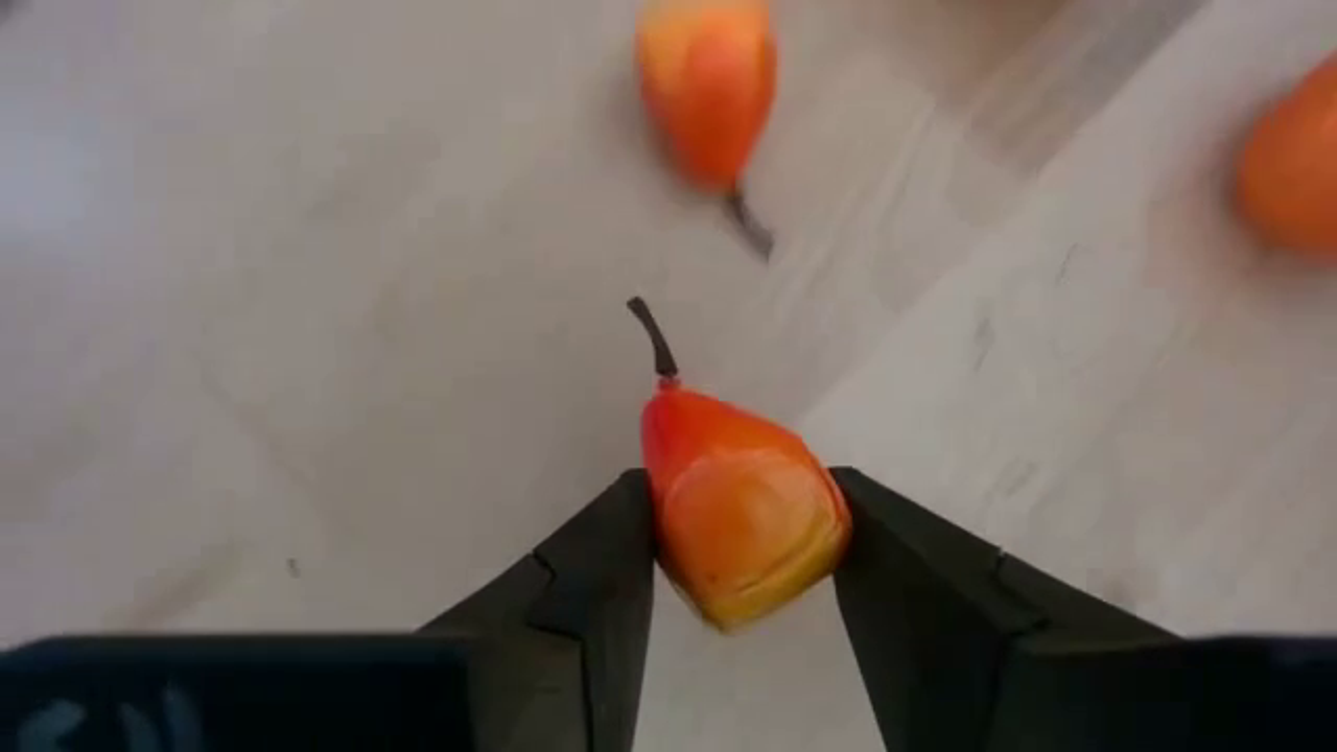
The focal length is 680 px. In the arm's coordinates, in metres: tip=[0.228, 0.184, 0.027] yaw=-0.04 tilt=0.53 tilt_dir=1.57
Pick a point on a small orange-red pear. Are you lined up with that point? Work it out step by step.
Small orange-red pear: pixel (748, 502)
Going straight down, the gripper lands at: (736, 493)
Gap right in the picture: about 0.000 m
Gap up in the picture: about -0.001 m
Picture right, in the arm's axes = (cos(yaw), sin(yaw)) = (cos(-0.04), sin(-0.04)) = (0.999, -0.040)
Picture up, in the arm's axes = (-sin(yaw), cos(yaw)) = (0.040, 0.999)
Move = gap right * picture right + gap up * picture up = 0.000 * (0.999, -0.040) + (-0.001) * (0.040, 0.999) = (0.000, -0.001) m
New position = tip + move = (0.228, 0.184) + (0.000, -0.001) = (0.228, 0.183) m
Distance to move = sqrt(0.000^2 + (-0.001)^2) = 0.001 m
Lined up (within 0.02 m)? 0.001 < 0.02, so yes
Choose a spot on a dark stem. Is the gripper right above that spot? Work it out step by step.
Dark stem: pixel (665, 366)
Going straight down, the gripper lands at: (736, 493)
Gap right in the picture: about -0.013 m
Gap up in the picture: about 0.026 m
Picture right, in the arm's axes = (cos(yaw), sin(yaw)) = (cos(-0.04), sin(-0.04)) = (0.999, -0.040)
Picture up, in the arm's axes = (-sin(yaw), cos(yaw)) = (0.040, 0.999)
Move = gap right * picture right + gap up * picture up = -0.013 * (0.999, -0.040) + 0.026 * (0.040, 0.999) = (-0.012, 0.026) m
New position = tip + move = (0.228, 0.184) + (-0.012, 0.026) = (0.216, 0.210) m
Distance to move = sqrt((-0.012)^2 + 0.026^2) = 0.029 m
Lined up (within 0.02 m)? 0.029 >= 0.02, so no
